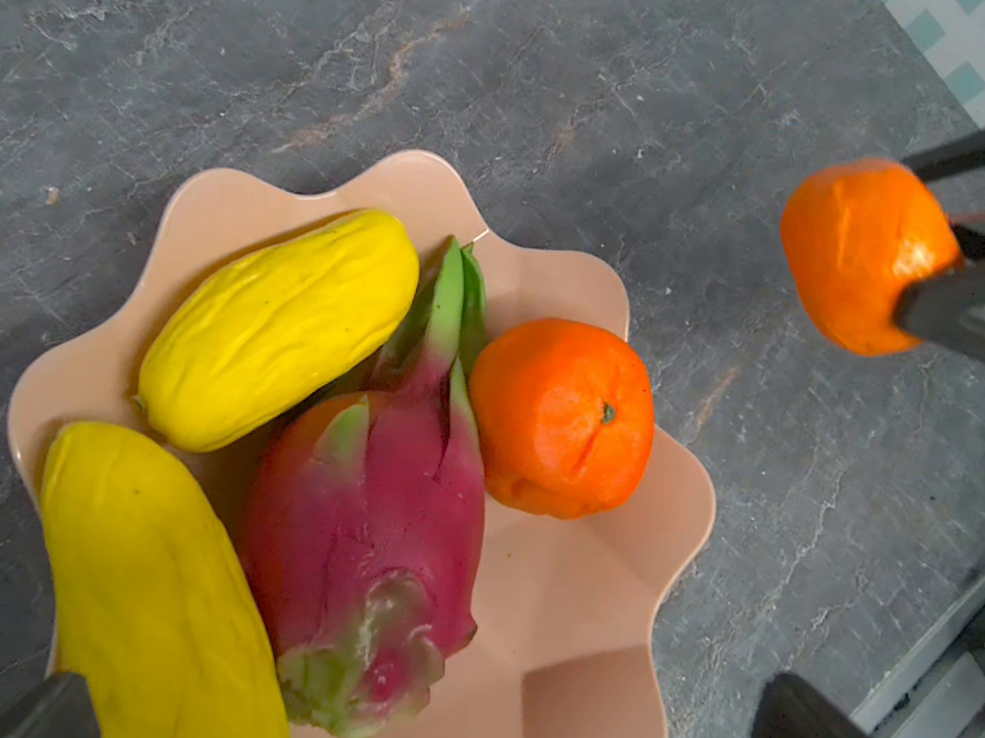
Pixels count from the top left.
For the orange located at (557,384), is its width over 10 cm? no
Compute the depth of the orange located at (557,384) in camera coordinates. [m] around 0.235 m
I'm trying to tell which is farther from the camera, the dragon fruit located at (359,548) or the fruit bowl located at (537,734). the fruit bowl
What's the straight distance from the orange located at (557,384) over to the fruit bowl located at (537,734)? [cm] around 11.8 cm
